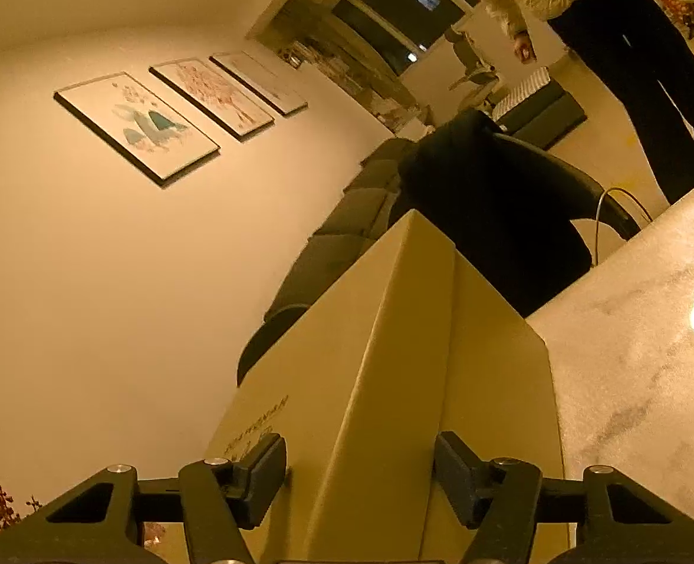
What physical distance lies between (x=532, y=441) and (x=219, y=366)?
121.7 cm

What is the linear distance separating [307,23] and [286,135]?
2.323 metres

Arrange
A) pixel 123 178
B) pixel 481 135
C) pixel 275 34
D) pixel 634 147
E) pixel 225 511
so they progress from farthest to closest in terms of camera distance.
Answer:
pixel 275 34 → pixel 634 147 → pixel 123 178 → pixel 481 135 → pixel 225 511

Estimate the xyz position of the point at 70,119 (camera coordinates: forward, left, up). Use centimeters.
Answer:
(147.6, 112.5, 70.2)

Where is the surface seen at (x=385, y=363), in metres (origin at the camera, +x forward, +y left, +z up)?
(0.145, -0.013, -0.027)

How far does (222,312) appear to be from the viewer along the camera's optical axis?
1452mm

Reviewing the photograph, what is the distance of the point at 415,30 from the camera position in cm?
411.0

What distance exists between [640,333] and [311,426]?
0.240m

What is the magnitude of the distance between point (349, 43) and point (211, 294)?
3806 millimetres

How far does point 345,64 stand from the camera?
13.860ft

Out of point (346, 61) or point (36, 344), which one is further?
point (346, 61)

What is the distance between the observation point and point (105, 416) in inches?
37.48

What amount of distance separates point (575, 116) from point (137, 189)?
2600 mm

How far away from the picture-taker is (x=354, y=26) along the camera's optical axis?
13.939 ft

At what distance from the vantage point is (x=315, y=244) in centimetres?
188.8

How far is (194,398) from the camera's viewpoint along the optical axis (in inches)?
45.92

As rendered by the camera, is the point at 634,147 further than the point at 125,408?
Yes

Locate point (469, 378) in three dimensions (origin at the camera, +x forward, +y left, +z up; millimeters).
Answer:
(179, -52, -40)

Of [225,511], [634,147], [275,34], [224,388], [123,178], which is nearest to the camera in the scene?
[225,511]

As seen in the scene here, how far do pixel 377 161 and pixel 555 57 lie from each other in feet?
8.220

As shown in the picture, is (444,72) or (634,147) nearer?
(634,147)

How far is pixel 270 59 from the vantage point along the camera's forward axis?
342.0cm

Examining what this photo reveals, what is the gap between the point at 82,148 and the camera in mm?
1436
